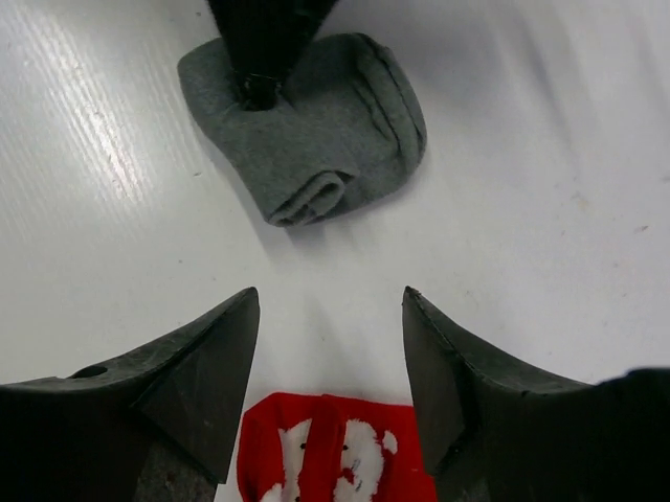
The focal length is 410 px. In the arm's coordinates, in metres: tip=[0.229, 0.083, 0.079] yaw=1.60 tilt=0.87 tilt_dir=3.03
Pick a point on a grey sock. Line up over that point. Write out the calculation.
Grey sock: pixel (340, 143)
Going straight down, the gripper lands at: (312, 281)
Gap right in the picture ≈ 0.011 m
Gap up in the picture ≈ 0.068 m
Picture right, in the arm's axes = (cos(yaw), sin(yaw)) = (cos(1.60), sin(1.60)) = (-0.029, 1.000)
Picture up, in the arm's axes = (-sin(yaw), cos(yaw)) = (-1.000, -0.029)
Move = gap right × picture right + gap up × picture up = 0.011 × (-0.029, 1.000) + 0.068 × (-1.000, -0.029) = (-0.068, 0.009) m
Target = tip + move = (0.229, 0.083) + (-0.068, 0.009) = (0.161, 0.092) m
Distance to move = √((-0.068)² + 0.009²) = 0.069 m
Lined up before the move (within 0.02 m)? 0.069 ≥ 0.02, so no
